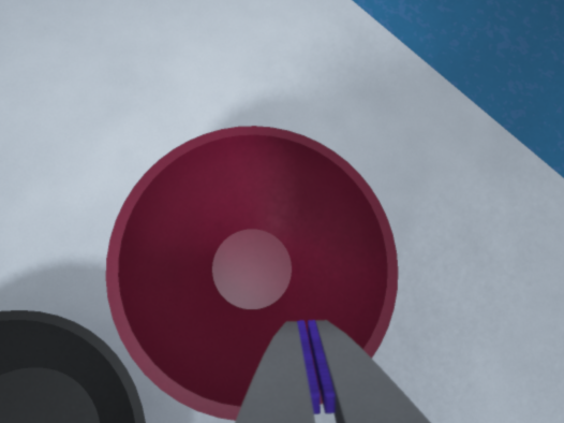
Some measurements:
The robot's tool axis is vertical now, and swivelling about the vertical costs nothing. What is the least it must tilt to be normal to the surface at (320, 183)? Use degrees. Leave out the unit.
53
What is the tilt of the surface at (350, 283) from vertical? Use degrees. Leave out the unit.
39
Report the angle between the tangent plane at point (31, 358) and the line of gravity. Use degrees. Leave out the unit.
45
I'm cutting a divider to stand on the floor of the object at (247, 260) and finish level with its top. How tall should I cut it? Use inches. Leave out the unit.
1.6
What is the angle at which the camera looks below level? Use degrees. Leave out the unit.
72
